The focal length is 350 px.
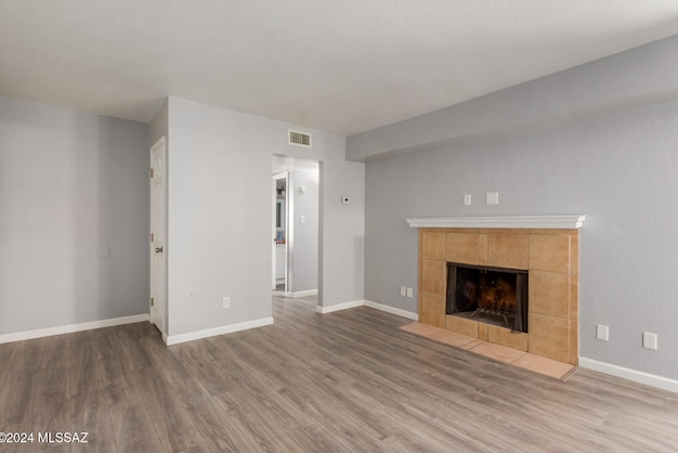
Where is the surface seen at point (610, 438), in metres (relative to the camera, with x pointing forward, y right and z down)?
(2.06, 1.62, 1.27)

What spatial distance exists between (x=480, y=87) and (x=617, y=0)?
1287 mm

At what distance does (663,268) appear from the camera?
2678 mm

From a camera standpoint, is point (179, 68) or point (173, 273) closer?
point (179, 68)

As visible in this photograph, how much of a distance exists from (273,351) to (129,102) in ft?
10.0

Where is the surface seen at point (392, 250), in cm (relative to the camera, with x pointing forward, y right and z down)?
(494, 77, 35)

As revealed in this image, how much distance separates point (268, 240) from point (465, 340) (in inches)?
101

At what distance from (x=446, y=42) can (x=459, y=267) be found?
254 centimetres

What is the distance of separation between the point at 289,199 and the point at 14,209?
138 inches

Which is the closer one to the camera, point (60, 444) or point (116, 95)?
point (60, 444)

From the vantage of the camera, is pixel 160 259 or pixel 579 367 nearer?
pixel 579 367

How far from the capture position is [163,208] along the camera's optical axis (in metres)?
3.81

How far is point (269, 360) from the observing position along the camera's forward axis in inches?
127

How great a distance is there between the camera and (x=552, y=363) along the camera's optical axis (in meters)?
3.14

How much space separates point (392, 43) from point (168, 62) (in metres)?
1.80

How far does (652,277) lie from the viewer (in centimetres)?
273

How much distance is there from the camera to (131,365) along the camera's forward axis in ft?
10.1

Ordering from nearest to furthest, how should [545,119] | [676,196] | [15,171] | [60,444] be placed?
[60,444]
[676,196]
[545,119]
[15,171]

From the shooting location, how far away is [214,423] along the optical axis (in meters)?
2.22

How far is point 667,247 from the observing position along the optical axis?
8.73ft

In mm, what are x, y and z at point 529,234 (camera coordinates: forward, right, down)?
(3425, 1886, 80)

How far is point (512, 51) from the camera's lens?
261 centimetres

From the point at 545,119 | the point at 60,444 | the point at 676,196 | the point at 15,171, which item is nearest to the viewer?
the point at 60,444
